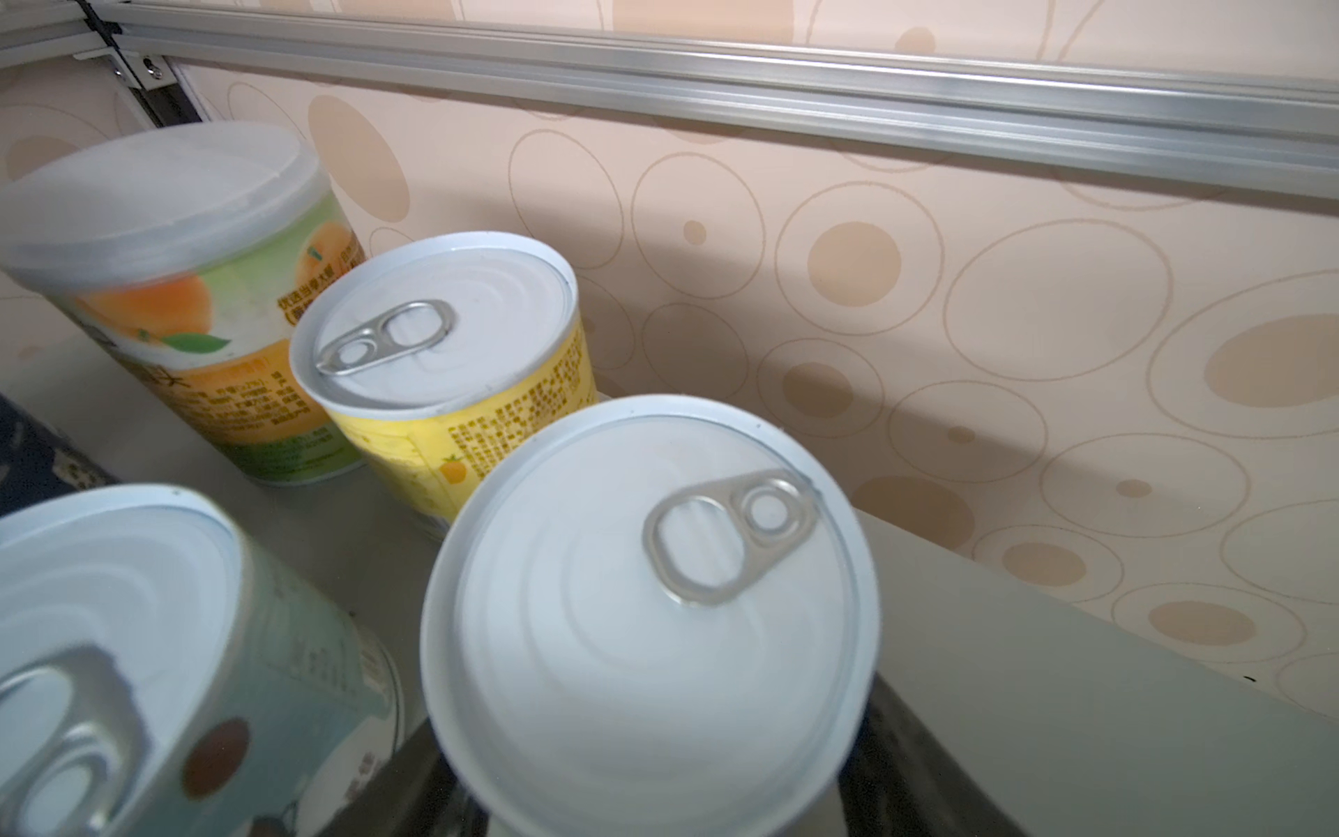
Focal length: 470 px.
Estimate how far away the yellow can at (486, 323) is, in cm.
12.3
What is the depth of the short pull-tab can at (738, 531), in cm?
8.5
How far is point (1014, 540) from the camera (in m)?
0.404
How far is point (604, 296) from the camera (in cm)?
41.9
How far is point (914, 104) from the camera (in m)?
0.217
